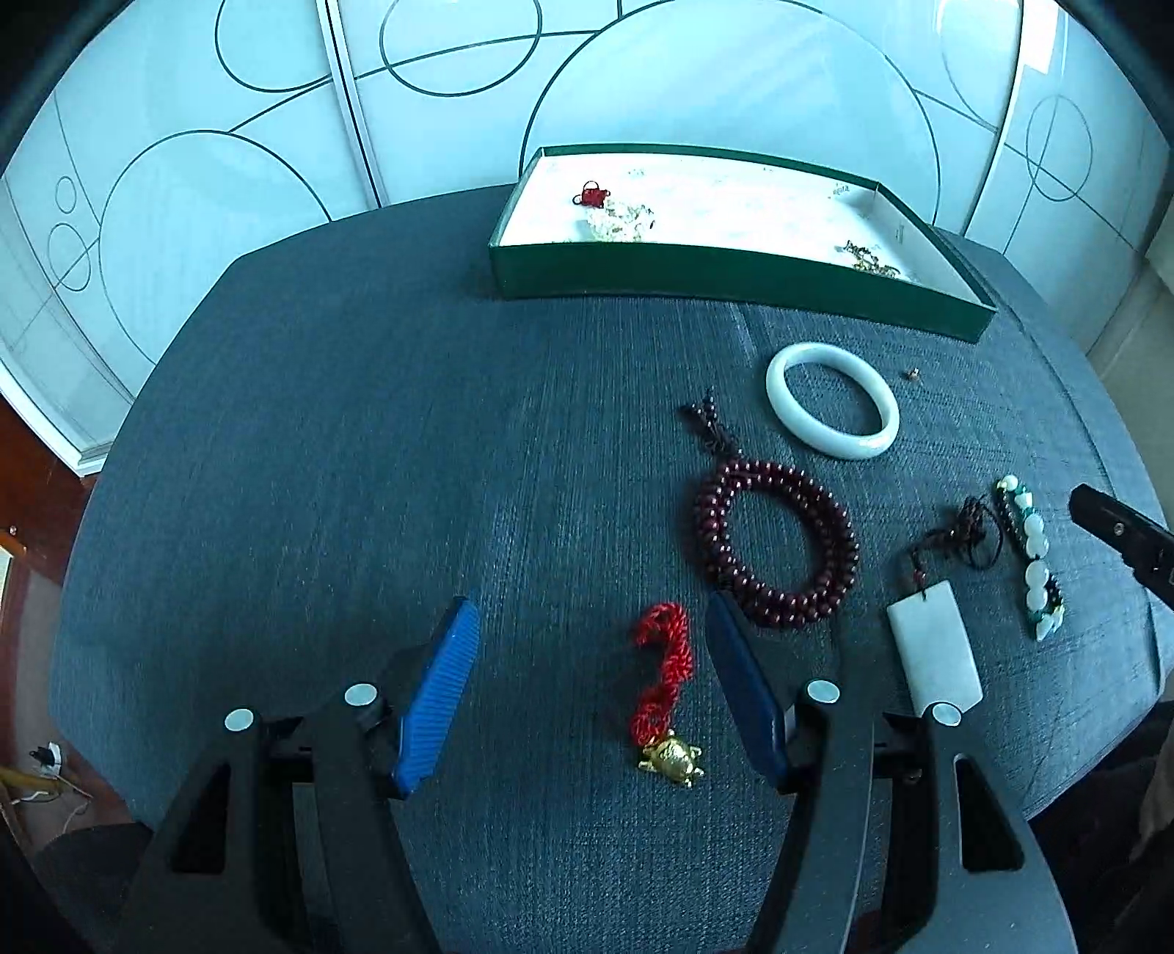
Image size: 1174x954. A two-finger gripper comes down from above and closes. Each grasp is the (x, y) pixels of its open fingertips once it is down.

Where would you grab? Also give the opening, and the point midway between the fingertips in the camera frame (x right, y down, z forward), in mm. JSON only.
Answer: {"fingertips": [[753, 355], [910, 450]], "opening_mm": 90, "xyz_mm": [114, -42, 187]}

